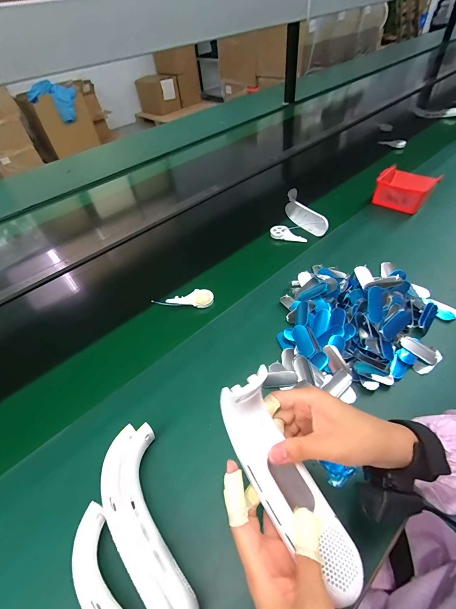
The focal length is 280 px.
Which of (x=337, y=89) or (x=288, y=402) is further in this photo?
(x=337, y=89)

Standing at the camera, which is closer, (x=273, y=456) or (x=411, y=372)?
(x=273, y=456)

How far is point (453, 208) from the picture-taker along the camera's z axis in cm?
69.0

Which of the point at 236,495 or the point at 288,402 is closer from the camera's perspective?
the point at 236,495

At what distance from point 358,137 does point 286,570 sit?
4.762 feet

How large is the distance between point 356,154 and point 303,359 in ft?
4.176

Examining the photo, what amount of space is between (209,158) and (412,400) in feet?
6.499

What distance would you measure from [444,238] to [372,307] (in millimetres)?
415

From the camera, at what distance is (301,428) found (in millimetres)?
301

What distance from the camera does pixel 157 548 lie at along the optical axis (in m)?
0.296

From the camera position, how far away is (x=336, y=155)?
1376 mm

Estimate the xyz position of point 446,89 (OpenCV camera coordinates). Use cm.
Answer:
(146.4, -143.8, 190.8)

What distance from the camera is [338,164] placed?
143.5 centimetres

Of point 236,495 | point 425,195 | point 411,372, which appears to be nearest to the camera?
point 236,495

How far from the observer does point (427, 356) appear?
444 millimetres

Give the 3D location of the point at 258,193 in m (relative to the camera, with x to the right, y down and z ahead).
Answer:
(0.199, -0.728, 1.865)

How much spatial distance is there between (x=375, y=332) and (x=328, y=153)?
1.252 m

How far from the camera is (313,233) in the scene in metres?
0.711

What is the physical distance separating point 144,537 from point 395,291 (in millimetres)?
477

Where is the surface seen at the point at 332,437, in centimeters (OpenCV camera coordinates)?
(9.5, 12.0, 25.8)

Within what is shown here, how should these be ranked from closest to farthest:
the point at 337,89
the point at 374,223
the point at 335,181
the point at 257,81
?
the point at 374,223, the point at 335,181, the point at 337,89, the point at 257,81

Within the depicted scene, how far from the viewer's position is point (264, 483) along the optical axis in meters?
0.251

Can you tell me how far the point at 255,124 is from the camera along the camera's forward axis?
2111 mm
